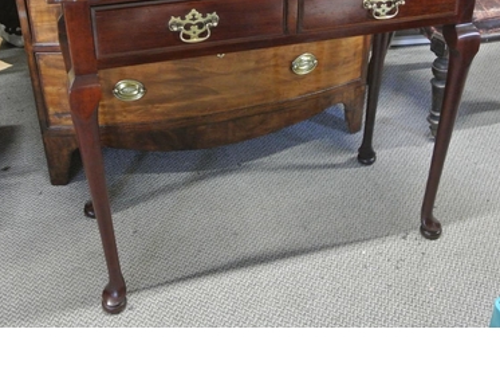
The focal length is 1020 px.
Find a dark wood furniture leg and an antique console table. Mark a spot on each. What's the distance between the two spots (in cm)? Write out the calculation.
Dark wood furniture leg: pixel (90, 138), depth ≈ 234.4 cm
Antique console table: pixel (250, 10), depth ≈ 226.1 cm
Offset in the image plane ≈ 46.8 cm
Depth offset = 234.4 − 226.1 = 8.3 cm
Distance = √(offset in the image plane² + depth offset²) = √(46.8² + 8.3²) = 47.5 cm
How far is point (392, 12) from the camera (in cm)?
237.7
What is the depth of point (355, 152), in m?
3.218
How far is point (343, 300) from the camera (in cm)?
261.1
